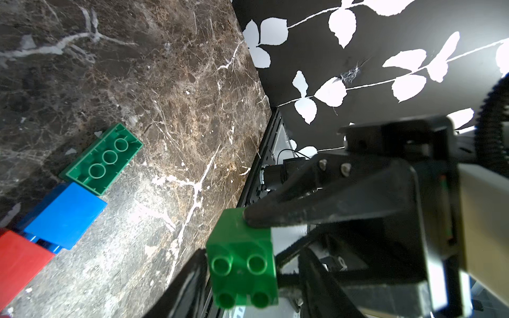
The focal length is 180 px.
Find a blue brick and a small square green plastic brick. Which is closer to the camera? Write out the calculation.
Blue brick: at (57, 223), depth ≈ 13.4 cm
Small square green plastic brick: at (239, 245), depth ≈ 8.1 cm
Compare the depths: 8.1 < 13.4
Closer to the camera: small square green plastic brick
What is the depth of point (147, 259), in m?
0.217
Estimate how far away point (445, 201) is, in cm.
8.2
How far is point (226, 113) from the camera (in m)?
0.396
